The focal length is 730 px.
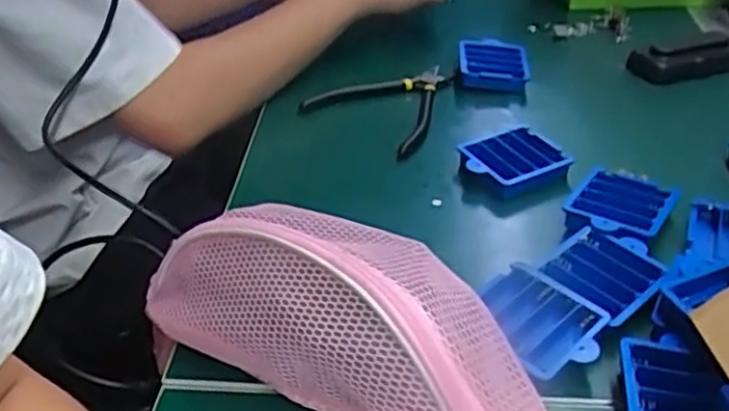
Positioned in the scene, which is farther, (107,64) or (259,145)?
(259,145)

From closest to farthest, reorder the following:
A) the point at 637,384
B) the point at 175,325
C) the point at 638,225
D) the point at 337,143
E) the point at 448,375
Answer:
the point at 448,375, the point at 637,384, the point at 175,325, the point at 638,225, the point at 337,143

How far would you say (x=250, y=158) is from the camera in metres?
0.70

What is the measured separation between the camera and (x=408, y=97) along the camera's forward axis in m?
0.69

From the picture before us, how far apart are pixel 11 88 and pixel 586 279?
44.9cm

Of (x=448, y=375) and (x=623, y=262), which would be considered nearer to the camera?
(x=448, y=375)

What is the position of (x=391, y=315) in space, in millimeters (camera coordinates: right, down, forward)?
(12, 52, 345)

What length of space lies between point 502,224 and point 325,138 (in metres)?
0.19

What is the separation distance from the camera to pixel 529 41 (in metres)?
0.78

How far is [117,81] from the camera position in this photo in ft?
1.93

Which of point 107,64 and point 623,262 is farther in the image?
point 107,64

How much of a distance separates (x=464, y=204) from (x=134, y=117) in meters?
0.29

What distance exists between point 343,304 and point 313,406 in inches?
2.58

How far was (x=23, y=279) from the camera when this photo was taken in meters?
0.31

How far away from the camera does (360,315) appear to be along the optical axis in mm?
354

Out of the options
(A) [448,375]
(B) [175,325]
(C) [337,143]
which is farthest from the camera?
(C) [337,143]

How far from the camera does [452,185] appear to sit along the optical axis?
0.58 meters

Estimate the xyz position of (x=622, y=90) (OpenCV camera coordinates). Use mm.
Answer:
(244, -109, 696)

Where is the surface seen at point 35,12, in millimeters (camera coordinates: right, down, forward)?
(-242, -142, 540)

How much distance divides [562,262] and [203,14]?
0.71 metres

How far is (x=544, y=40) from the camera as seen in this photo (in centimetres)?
77.4

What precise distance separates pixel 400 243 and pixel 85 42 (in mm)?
303

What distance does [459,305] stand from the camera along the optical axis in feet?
1.19
